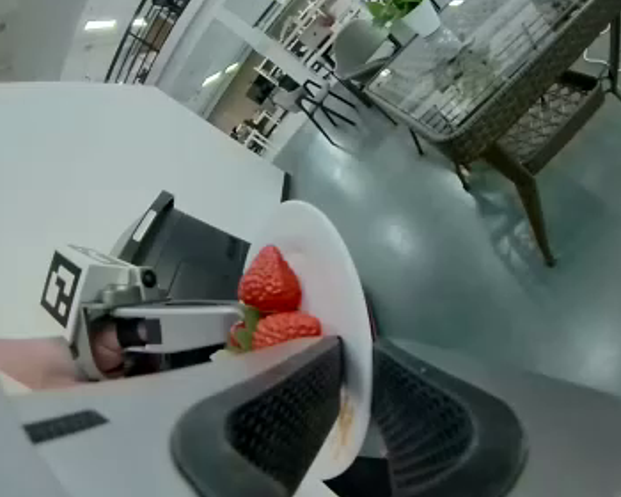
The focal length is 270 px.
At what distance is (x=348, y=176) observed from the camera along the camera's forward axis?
210.9cm

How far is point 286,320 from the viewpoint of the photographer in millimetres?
135

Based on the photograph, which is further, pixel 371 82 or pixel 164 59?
pixel 164 59

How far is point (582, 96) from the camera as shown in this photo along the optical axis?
419 mm

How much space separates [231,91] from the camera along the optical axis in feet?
14.868

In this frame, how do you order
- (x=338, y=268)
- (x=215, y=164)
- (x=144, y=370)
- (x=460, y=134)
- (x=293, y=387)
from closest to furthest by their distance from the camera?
1. (x=293, y=387)
2. (x=338, y=268)
3. (x=144, y=370)
4. (x=460, y=134)
5. (x=215, y=164)

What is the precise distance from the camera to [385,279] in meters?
1.274

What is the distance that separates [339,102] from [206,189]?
1.946 metres

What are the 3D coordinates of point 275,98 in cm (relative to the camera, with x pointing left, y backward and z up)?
(41.6, -263.1, 159.3)

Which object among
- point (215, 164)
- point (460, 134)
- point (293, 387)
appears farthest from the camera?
point (215, 164)

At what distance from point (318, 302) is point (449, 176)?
1.309m

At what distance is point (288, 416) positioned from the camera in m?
0.086

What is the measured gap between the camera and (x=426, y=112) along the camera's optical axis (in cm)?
46.4

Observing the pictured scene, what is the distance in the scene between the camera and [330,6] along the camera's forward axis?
317.2cm

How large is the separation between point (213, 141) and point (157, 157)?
2.852ft

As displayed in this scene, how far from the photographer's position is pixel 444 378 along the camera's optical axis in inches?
2.78

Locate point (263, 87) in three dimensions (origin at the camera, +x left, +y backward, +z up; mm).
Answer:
(956, -4451, 2921)

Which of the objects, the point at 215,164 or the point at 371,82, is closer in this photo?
the point at 371,82

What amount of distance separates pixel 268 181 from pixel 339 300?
3.029 meters

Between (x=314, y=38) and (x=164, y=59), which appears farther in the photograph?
(x=164, y=59)

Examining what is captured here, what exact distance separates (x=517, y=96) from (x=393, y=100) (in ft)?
1.228

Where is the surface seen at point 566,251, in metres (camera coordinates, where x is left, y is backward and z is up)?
(-0.791, -0.612, -0.034)

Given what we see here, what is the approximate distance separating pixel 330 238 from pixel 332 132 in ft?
10.276
